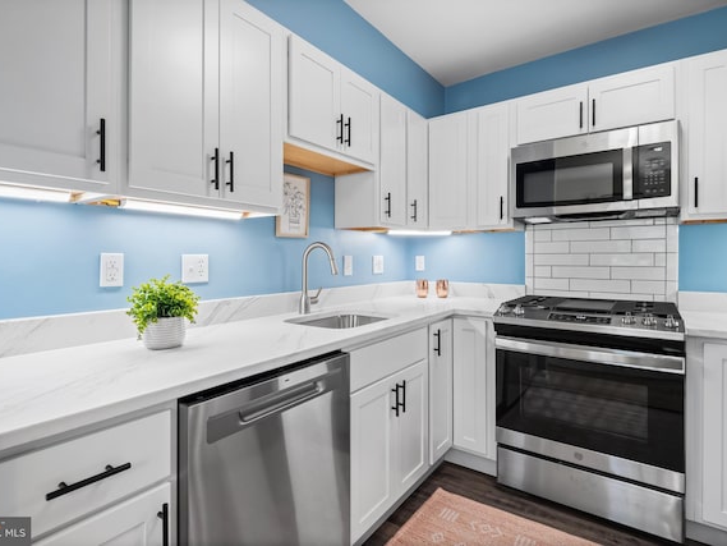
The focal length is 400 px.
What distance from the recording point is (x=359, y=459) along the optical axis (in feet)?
5.32

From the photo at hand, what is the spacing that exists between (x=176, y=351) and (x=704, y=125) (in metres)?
2.64

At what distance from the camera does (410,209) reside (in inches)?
105

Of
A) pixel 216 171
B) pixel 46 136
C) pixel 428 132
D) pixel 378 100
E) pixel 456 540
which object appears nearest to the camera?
pixel 46 136

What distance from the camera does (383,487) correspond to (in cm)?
178

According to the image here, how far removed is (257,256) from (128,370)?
0.98 meters

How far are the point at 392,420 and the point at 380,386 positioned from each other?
0.21m

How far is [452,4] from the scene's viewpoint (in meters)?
2.41

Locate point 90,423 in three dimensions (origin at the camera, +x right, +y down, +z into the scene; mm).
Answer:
(-567, 312, 807)

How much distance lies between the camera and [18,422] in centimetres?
72

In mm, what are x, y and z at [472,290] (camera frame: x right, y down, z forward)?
(813, 134, 3021)

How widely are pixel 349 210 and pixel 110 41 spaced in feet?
4.83

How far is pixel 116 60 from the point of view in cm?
116

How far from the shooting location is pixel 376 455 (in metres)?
1.73

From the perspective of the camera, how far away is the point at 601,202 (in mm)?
2224

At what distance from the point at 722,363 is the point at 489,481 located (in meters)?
1.26

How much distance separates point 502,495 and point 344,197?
1887 millimetres

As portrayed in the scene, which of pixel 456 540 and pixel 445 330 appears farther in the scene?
pixel 445 330

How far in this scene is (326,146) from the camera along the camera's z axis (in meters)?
1.94

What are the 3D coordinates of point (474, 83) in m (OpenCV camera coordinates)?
(0.91, -1.56, 3.31)

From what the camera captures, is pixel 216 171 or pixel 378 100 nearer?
pixel 216 171

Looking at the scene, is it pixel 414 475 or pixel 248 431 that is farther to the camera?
pixel 414 475

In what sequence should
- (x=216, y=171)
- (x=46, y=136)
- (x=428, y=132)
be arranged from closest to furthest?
(x=46, y=136) < (x=216, y=171) < (x=428, y=132)
